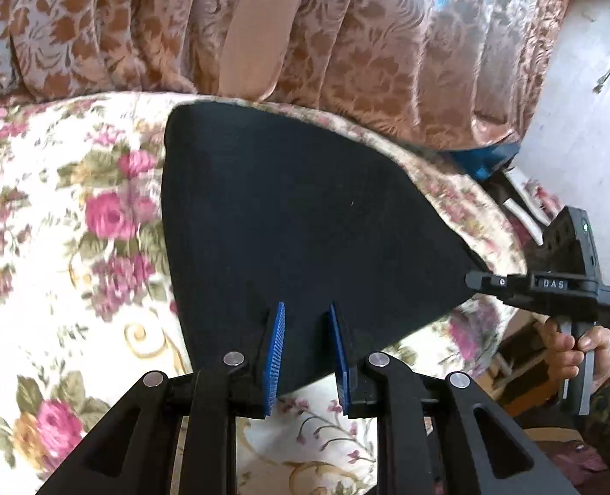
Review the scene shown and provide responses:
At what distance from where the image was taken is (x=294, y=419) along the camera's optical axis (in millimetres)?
133

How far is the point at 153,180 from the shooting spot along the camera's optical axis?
223 millimetres

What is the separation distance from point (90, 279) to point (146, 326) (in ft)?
0.186

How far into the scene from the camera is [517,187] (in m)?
0.714

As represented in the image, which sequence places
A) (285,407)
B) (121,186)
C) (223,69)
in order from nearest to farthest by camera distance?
(285,407)
(121,186)
(223,69)

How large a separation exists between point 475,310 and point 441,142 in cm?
51.3

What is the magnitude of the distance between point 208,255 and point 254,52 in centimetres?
42.3

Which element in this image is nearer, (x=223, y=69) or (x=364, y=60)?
(x=223, y=69)

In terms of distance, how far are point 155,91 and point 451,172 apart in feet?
2.639

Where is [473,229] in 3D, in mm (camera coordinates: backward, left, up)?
(-515, -380, 39)

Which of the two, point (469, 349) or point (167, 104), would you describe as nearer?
point (469, 349)

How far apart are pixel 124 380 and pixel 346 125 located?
2.141 ft

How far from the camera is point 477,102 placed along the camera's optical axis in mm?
606

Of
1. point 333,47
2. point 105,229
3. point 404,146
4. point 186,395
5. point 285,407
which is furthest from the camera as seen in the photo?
point 404,146

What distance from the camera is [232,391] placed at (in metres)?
0.065

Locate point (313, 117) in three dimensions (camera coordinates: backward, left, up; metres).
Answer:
(-0.545, -0.019, 0.291)

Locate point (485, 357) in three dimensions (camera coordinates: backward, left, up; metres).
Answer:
(-0.260, -0.229, -0.141)

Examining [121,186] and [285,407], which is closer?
[285,407]

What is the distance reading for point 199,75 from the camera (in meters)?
0.419

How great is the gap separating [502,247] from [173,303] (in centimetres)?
68.8

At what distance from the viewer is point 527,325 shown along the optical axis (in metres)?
0.717

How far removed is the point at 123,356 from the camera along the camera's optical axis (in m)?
0.119

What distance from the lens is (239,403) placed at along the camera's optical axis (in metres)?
0.062
